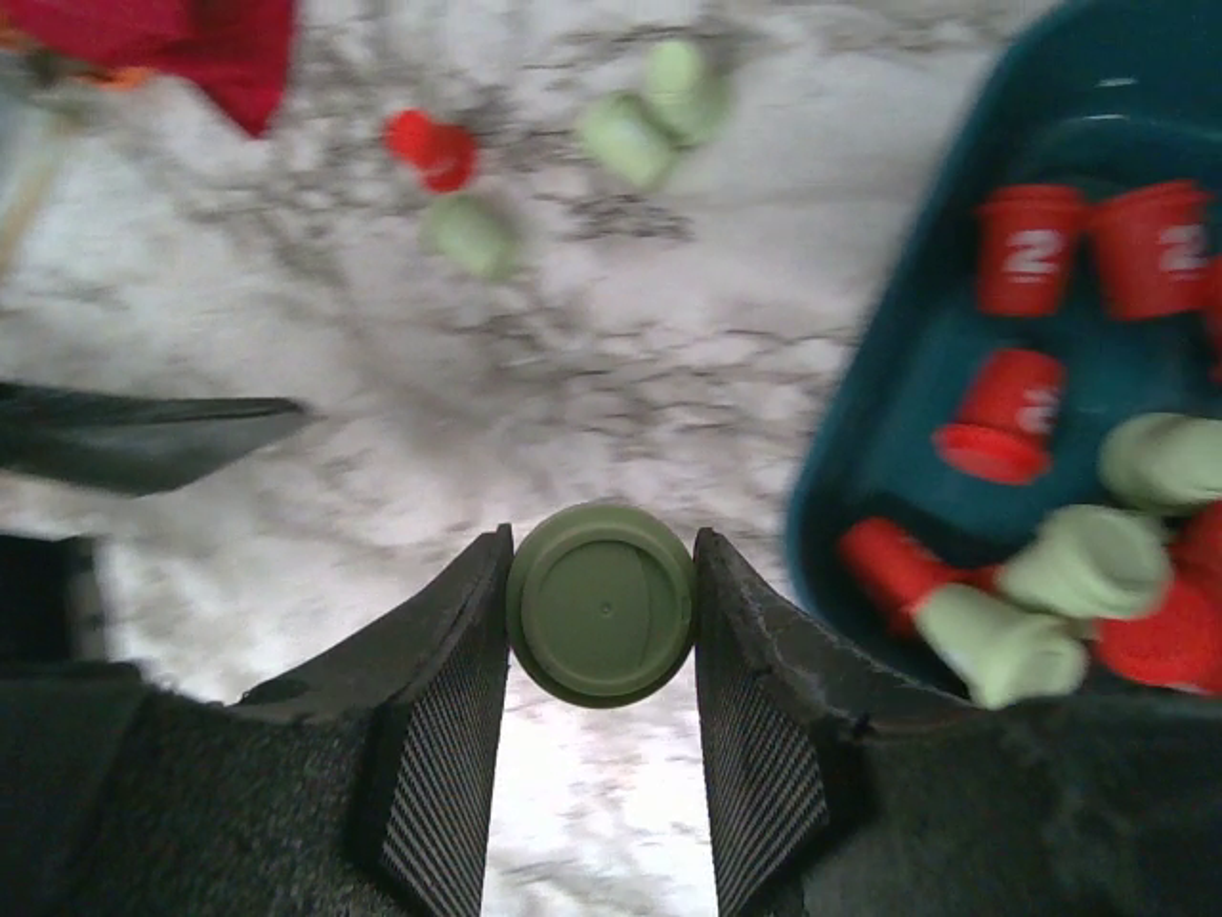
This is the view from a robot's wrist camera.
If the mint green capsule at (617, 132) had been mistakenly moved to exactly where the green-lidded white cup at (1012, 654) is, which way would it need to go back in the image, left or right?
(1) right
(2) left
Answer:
2
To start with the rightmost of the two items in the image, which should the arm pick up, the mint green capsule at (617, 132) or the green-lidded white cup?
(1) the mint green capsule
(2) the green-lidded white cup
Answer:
2
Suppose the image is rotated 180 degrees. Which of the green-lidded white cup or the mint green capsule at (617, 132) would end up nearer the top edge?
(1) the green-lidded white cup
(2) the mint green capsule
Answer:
1
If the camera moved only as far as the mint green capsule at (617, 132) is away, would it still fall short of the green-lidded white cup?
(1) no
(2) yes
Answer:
1
